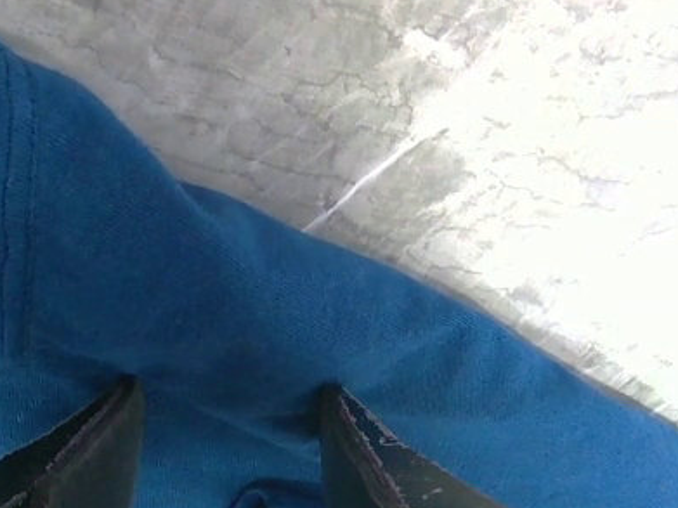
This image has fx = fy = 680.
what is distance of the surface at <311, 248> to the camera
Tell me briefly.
Estimated at 13.7 centimeters.
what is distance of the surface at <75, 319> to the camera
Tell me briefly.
Estimated at 11.6 centimeters.
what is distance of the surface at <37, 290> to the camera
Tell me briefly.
Estimated at 11.2 centimeters.
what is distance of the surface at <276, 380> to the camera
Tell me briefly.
Estimated at 13.6 centimeters.
